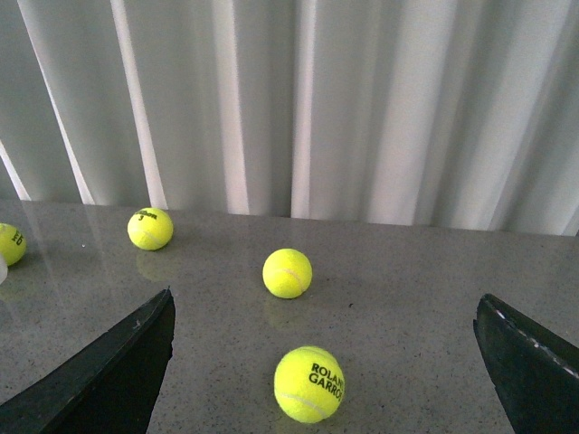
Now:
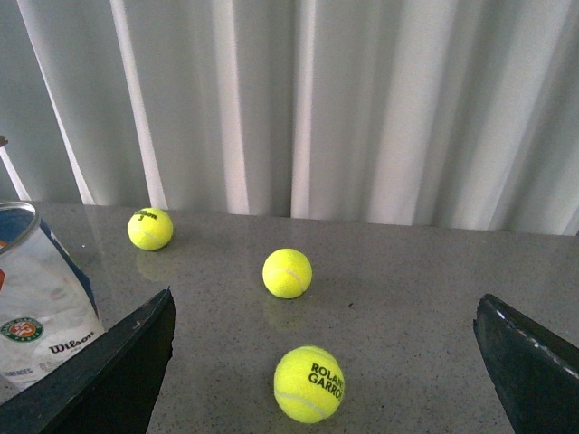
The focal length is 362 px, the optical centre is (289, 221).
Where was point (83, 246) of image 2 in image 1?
[83, 246]
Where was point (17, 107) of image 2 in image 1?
[17, 106]
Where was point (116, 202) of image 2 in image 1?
[116, 202]
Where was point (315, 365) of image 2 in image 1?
[315, 365]
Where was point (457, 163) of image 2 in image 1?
[457, 163]
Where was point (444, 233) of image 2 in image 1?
[444, 233]
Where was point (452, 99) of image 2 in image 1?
[452, 99]
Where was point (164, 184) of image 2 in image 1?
[164, 184]
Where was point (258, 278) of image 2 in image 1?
[258, 278]
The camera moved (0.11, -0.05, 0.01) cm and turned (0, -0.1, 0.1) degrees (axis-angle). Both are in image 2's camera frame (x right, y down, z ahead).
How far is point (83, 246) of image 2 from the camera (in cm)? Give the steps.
Match in image 1: (83, 246)
Lens distortion: small
Without the rotation = (83, 246) rotated by (0, 0.1, -0.1) degrees = (84, 246)
Parallax in x = 84 − 83 = 1 px, too small to triangulate
Depth ≈ 59.6 cm
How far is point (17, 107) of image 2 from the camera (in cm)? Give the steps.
Match in image 1: (17, 106)
Lens distortion: small
Without the rotation = (17, 106) rotated by (0, 0.1, -0.1) degrees = (18, 107)
Parallax in x = 18 − 17 = 1 px, too small to triangulate
Depth ≈ 63.9 cm
